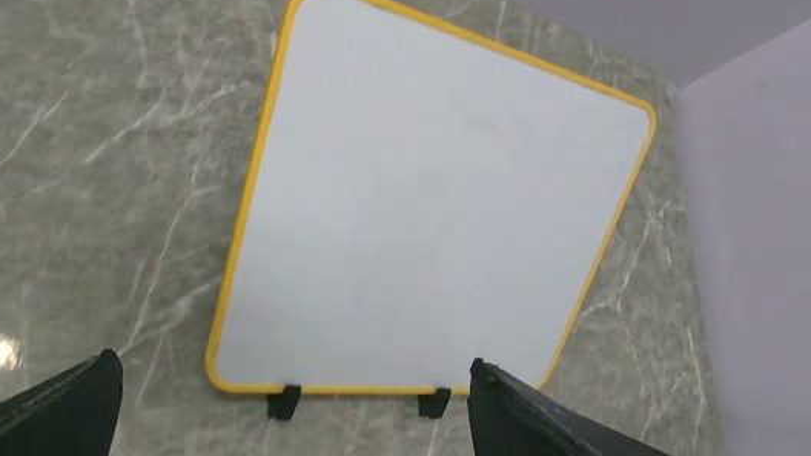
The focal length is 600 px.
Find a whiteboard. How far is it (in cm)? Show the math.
Pixel: (440, 177)
Opposite edges: (363, 392), (481, 38)
Span in pixels = sqrt((481 - 363)^2 + (392 - 38)^2) = 373 px
Physical span ≈ 27.7 cm
Distance from the camera = focal length * physical span / span in pixels = 600 * 27.7 / 373 = 44.6 cm
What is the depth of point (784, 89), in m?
0.797
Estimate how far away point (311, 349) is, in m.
0.450
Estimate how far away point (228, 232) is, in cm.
49.3
